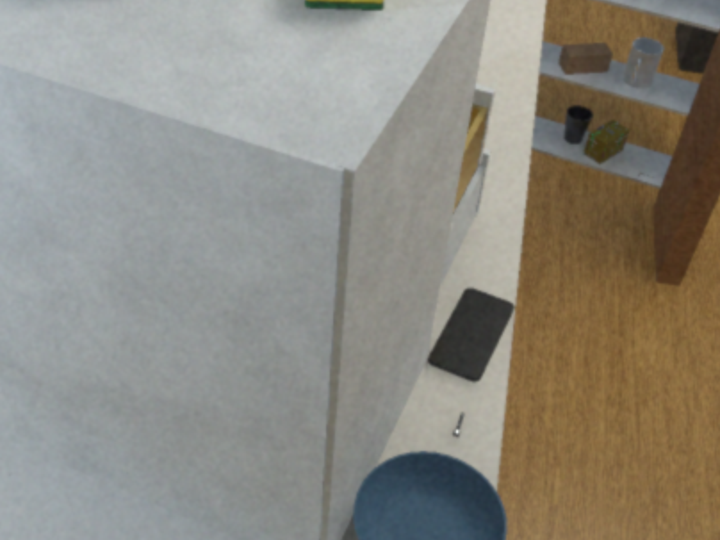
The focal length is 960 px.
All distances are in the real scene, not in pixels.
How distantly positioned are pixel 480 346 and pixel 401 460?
22.1 centimetres

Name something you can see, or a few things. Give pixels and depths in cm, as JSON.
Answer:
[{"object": "bowl", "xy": [430, 521], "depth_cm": 105.6}, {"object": "phone", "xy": [471, 334], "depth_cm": 124.3}]

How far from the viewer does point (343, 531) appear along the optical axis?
1.033 meters

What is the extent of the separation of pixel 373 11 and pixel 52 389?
506 mm

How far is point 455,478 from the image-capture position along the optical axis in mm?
1078

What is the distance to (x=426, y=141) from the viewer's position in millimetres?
794

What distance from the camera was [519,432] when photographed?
7.234ft

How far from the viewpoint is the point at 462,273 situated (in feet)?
4.365

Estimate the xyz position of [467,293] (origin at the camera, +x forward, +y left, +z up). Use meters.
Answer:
(1.294, -0.144, -0.031)

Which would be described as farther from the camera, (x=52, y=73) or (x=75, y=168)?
(x=75, y=168)

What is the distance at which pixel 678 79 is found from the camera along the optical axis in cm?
275.7

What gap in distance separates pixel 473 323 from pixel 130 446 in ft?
1.585

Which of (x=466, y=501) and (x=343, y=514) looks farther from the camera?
(x=466, y=501)

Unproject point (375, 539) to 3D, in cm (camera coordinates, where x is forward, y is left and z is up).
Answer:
(102.8, -1.6, -28.7)

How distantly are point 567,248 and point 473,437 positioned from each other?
1578 millimetres

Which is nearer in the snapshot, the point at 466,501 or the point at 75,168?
the point at 75,168

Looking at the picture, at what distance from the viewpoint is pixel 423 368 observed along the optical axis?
1.210 m

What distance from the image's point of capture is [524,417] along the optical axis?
2.234m
